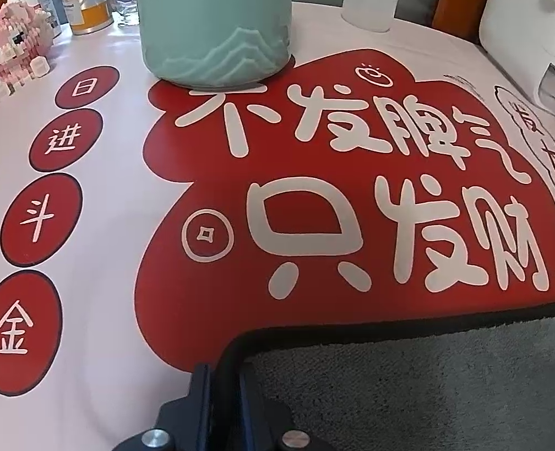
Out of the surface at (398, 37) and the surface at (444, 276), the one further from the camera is the surface at (398, 37).
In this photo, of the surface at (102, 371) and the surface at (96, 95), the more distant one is the surface at (96, 95).
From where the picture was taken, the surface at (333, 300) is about 149 mm away.
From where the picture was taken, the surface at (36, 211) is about 159 mm away.
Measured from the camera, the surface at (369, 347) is 128 mm away.
